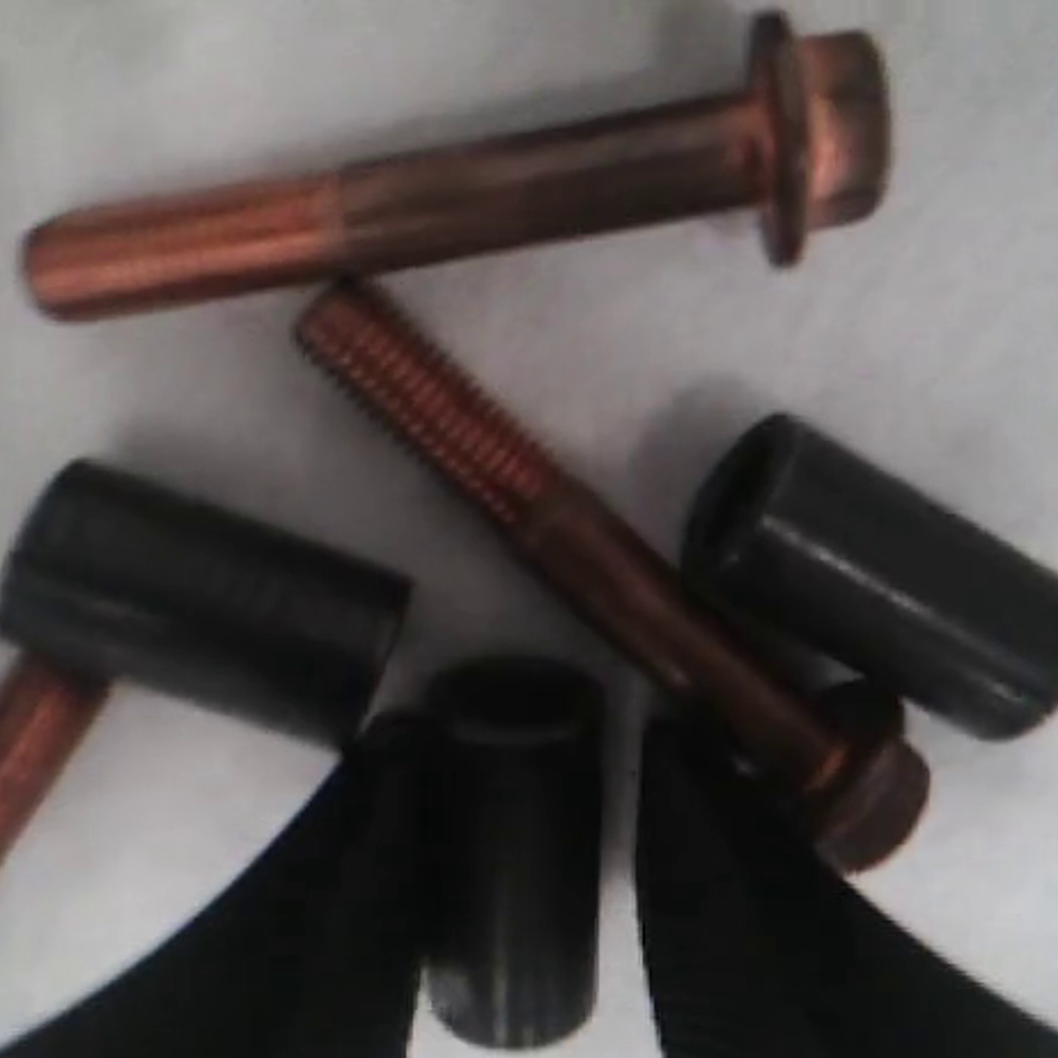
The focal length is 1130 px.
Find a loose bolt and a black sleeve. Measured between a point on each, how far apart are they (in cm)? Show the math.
Loose bolt: at (595, 554), depth ≈ 10.4 cm
Black sleeve: at (508, 921), depth ≈ 10.4 cm
Gap across the image ≈ 3.5 cm
Depth gap = 10.4 − 10.4 = 0.0 cm
Straight-line distance = √(gap across the image² + depth gap²) = √(3.5² + 0.0²) = 3.5 cm
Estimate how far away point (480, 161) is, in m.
0.095
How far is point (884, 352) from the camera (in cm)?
10.9
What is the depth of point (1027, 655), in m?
0.100
